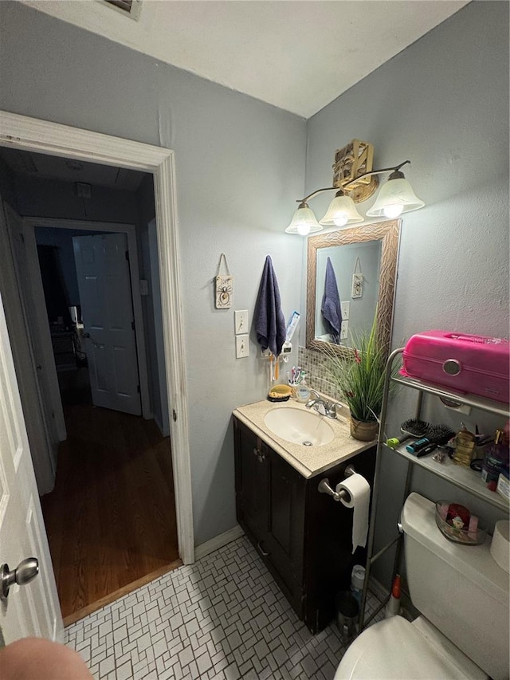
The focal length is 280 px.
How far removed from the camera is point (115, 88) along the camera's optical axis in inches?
42.4

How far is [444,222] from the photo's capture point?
102 cm

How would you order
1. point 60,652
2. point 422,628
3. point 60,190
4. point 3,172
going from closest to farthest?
point 60,652 < point 422,628 < point 3,172 < point 60,190

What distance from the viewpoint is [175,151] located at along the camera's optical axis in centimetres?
123

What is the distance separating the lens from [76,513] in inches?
76.6

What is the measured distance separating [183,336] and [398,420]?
1083mm

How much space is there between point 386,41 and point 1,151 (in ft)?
7.99

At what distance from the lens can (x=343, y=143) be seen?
53.9 inches

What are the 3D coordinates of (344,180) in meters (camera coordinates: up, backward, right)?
(0.73, -1.27, 0.41)

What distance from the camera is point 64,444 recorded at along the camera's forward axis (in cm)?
275

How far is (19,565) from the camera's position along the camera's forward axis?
62 cm

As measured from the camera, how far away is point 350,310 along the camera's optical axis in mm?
1458

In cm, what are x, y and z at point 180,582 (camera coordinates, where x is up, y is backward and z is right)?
(-132, -150, -41)

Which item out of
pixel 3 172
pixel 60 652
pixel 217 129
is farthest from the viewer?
pixel 3 172

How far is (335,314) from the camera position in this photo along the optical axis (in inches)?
60.6

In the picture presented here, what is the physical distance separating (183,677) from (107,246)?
10.7 feet

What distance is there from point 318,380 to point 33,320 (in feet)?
7.94

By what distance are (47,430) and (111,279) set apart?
1590mm

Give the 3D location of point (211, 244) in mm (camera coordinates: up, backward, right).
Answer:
(481, -1385, -218)

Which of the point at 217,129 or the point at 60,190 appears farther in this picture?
the point at 60,190

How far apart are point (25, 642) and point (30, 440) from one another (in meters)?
1.82

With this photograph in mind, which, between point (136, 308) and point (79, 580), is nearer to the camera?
point (79, 580)

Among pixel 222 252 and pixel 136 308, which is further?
pixel 136 308
